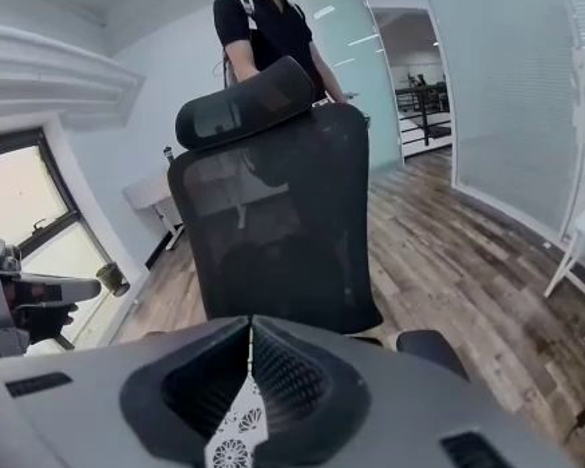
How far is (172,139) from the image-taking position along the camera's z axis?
6.052 ft

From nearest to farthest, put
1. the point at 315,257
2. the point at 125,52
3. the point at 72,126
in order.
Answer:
1. the point at 315,257
2. the point at 72,126
3. the point at 125,52

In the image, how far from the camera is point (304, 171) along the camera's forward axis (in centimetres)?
42.7

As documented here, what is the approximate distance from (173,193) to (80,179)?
158.1 centimetres

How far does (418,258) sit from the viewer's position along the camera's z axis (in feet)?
4.003

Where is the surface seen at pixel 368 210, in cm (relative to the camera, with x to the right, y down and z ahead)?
(69.3, -20.4, 182.7)

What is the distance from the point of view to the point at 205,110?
1.398 ft

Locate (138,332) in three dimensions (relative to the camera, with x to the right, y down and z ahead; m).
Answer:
(-1.071, 0.747, 1.128)

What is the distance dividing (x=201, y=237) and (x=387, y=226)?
4.808ft

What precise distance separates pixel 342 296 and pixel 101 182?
6.901 feet

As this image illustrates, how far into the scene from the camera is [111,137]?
1.468 meters

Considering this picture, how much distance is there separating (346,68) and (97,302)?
11.313 ft

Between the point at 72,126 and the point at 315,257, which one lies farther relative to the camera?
the point at 72,126

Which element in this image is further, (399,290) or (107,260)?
(107,260)

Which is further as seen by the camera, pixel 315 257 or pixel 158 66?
pixel 158 66

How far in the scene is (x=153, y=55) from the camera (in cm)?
137.7

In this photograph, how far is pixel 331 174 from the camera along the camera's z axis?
417 millimetres

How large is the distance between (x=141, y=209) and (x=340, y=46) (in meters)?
2.880

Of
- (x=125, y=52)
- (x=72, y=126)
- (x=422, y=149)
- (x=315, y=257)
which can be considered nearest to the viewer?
(x=315, y=257)

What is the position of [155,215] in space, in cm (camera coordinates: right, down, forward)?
(-164.9, -20.5, 209.7)

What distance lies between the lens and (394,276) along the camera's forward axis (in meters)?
1.168

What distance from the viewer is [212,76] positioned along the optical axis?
5.403 feet

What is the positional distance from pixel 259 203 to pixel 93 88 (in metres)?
2.263
